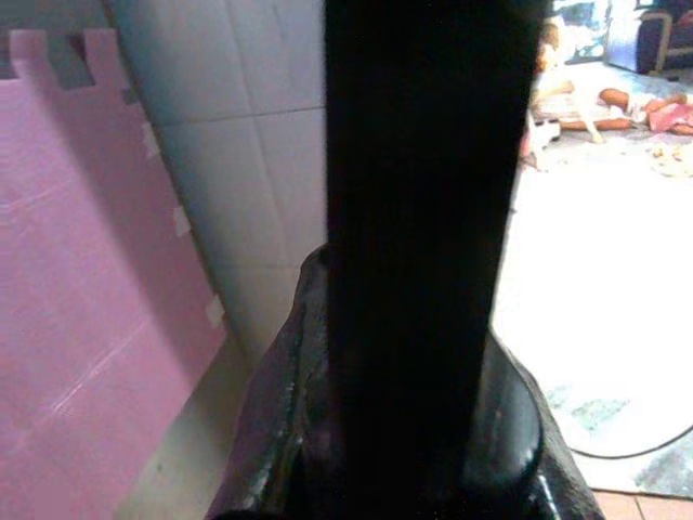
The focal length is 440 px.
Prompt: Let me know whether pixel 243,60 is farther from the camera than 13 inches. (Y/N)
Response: Y

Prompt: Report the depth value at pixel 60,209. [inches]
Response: 14.7

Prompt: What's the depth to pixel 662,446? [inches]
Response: 33.2

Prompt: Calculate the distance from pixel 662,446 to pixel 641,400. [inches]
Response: 4.1

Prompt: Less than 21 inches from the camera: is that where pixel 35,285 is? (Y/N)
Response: Y

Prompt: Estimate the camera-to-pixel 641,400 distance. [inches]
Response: 36.4

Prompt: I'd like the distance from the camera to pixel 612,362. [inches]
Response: 39.8

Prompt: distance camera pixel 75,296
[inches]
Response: 14.9

